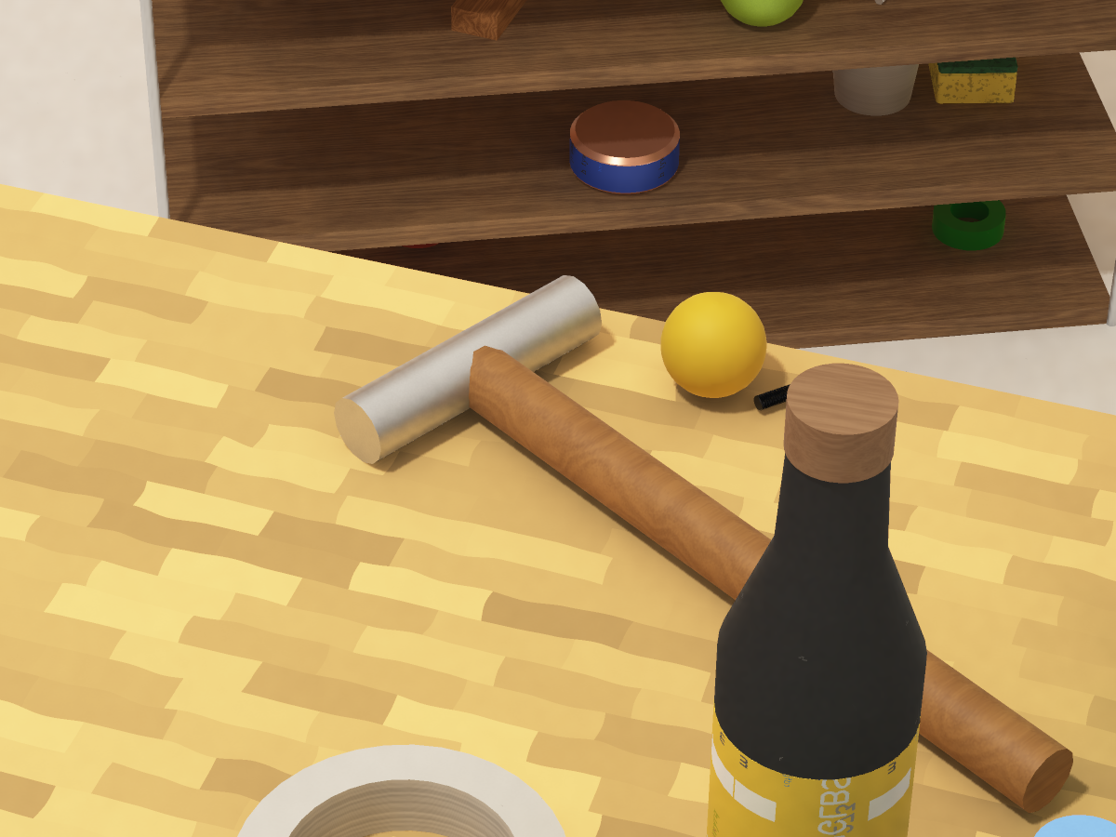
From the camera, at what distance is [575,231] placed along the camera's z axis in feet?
8.300

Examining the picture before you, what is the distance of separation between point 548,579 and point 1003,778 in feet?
0.609

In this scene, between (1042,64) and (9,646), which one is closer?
(9,646)

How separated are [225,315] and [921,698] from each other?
426mm

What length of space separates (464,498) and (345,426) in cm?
5.3

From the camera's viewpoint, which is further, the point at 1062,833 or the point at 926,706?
the point at 926,706

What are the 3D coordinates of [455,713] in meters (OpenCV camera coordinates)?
(-0.035, 0.100, 1.116)

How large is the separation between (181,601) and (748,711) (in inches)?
11.52

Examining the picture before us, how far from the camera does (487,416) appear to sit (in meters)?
1.218

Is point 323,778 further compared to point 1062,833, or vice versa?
point 323,778

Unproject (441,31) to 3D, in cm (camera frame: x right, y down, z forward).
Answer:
(-8.7, -29.0, 247.0)

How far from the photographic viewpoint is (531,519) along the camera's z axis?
1.191 metres

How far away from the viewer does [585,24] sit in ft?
8.130

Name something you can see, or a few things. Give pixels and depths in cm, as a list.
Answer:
- hammer (651, 498): 116.6 cm
- ball (713, 344): 121.7 cm

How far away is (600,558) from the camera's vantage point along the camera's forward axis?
46.27 inches

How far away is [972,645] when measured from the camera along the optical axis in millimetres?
1143

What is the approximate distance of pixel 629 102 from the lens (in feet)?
8.437

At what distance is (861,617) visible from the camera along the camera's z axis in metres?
0.911
